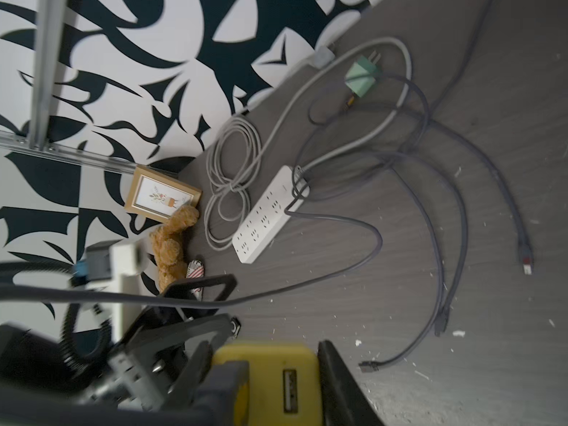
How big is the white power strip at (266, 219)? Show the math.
Actual size: about 20.8 cm
Opposite edges: (239, 258), (292, 183)
Apparent size = sqrt((292 - 239)^2 + (258 - 183)^2) = 92 px
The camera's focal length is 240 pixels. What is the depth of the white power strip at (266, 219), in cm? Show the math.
Distance = focal length * actual size / apparent size = 240 * 20.8 / 92 = 54.3 cm
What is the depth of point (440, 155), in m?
0.33
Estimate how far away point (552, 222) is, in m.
0.26
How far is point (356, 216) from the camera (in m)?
0.41
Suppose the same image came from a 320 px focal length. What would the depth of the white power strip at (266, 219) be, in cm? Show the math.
Distance = focal length * actual size / apparent size = 320 * 20.8 / 92 = 72.3 cm
